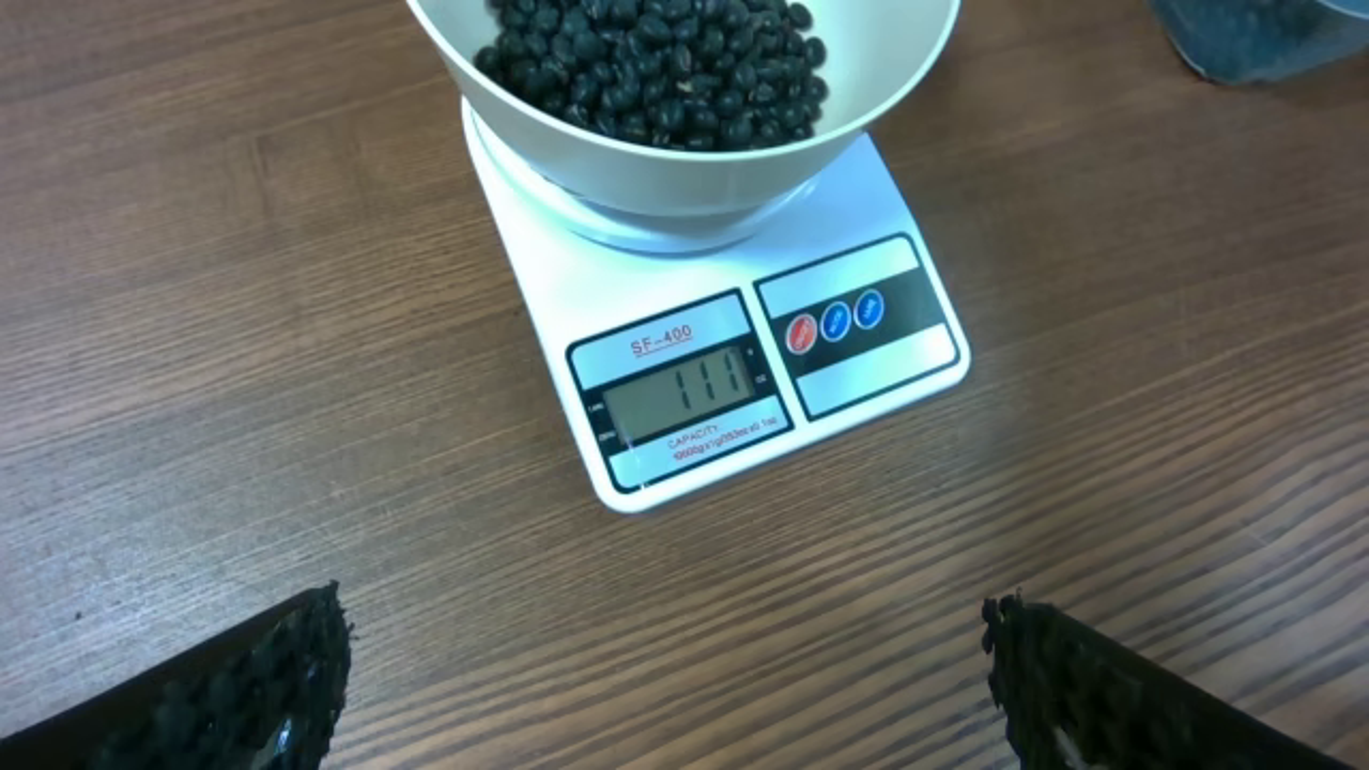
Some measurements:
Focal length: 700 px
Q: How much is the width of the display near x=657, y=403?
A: 2.0 centimeters
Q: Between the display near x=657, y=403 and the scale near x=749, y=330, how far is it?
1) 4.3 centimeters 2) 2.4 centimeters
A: 1)
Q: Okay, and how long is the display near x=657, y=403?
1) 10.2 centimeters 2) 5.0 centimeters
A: 2)
